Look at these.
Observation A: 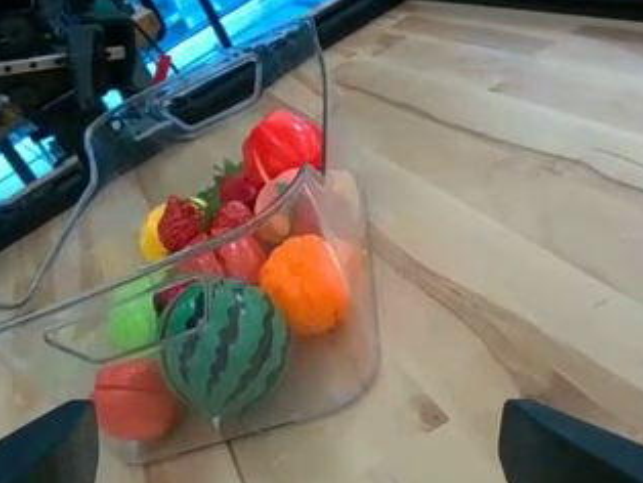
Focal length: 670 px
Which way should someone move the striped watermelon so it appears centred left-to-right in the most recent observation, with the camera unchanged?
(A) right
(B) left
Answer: A
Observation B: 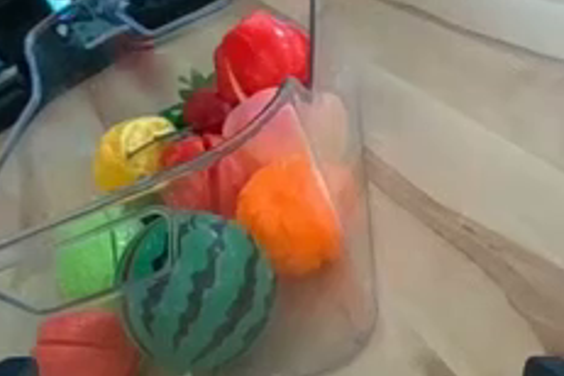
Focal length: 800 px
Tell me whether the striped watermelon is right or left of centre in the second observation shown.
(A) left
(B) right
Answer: A
